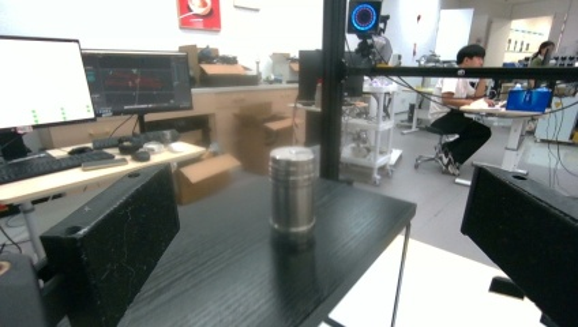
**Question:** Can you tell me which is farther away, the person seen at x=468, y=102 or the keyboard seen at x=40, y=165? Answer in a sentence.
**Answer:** Of the person seen at x=468, y=102 and the keyboard seen at x=40, y=165, the one sitting further away is the person.

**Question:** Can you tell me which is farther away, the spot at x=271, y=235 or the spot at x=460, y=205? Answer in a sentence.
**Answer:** Of the spot at x=271, y=235 and the spot at x=460, y=205, the one sitting further away is the spot at x=460, y=205.

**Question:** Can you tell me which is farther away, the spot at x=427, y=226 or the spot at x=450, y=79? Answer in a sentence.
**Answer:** Of the spot at x=427, y=226 and the spot at x=450, y=79, the one sitting further away is the spot at x=450, y=79.

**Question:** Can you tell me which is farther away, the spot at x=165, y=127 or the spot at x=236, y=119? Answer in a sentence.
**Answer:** Of the spot at x=165, y=127 and the spot at x=236, y=119, the one sitting further away is the spot at x=236, y=119.

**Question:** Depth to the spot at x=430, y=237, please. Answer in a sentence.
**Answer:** The spot at x=430, y=237 sits 1.85 m from the camera.

